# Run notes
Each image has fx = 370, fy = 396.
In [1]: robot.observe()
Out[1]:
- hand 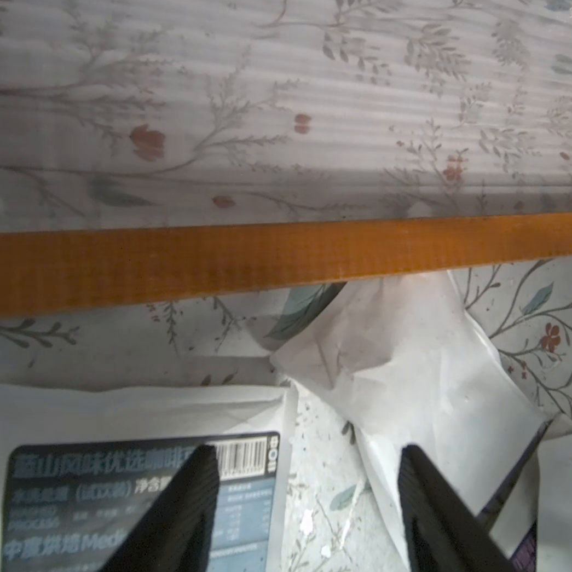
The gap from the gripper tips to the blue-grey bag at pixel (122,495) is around 7.0 cm.
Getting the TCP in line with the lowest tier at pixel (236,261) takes 2.1 cm left and 3.5 cm up.
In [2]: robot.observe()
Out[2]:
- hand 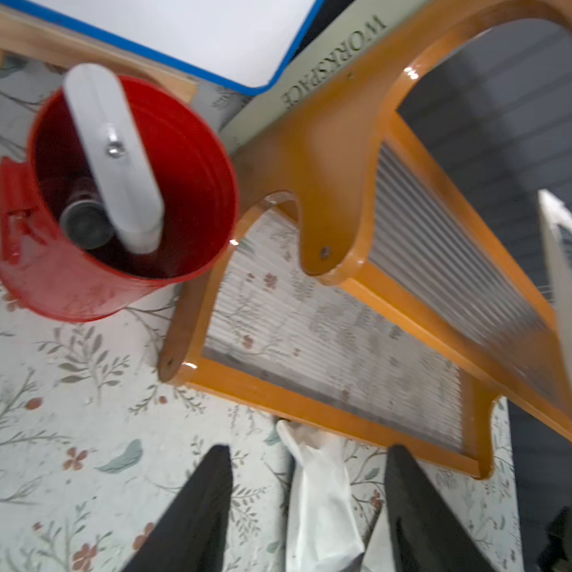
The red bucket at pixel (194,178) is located 17.3 cm from the end effector's fingertips.
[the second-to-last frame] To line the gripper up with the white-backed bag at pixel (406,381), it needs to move 4.0 cm right.
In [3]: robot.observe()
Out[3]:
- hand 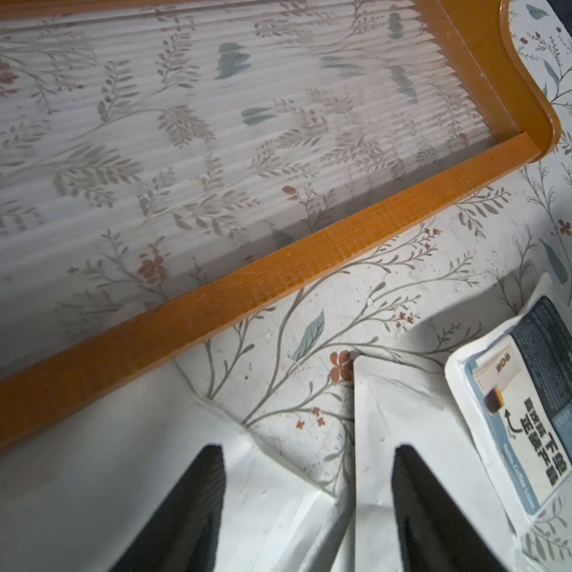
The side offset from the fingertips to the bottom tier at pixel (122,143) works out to 9.3 cm left.
